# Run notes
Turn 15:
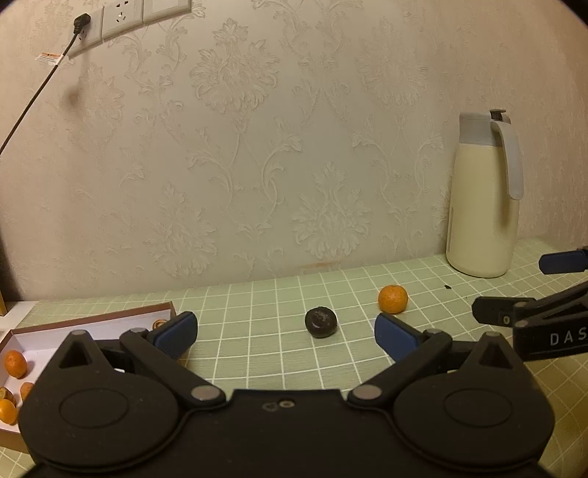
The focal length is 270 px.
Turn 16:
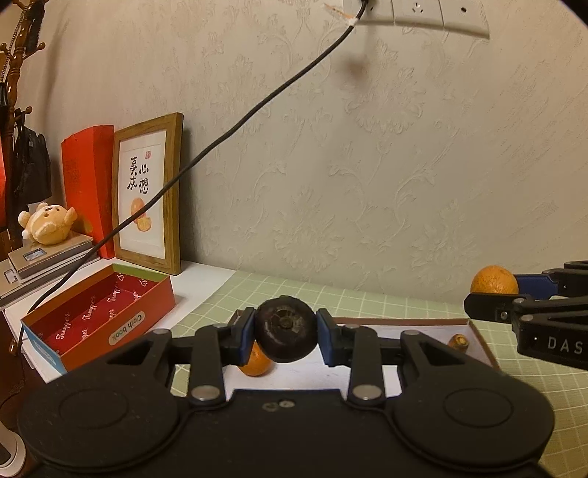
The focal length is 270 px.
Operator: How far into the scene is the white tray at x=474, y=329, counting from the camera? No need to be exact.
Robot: around 299 mm
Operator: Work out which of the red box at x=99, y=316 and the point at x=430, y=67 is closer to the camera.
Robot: the point at x=430, y=67
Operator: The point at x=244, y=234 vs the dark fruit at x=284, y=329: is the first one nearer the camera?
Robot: nope
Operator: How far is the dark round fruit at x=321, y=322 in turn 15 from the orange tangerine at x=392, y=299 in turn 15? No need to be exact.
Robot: around 100 mm
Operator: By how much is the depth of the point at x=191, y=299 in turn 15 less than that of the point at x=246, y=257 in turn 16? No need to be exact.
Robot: 167 mm
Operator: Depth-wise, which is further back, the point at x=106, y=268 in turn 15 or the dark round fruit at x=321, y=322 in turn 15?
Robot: the point at x=106, y=268 in turn 15
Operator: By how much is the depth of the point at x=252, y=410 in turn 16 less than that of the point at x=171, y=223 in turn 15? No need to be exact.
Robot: 391 mm
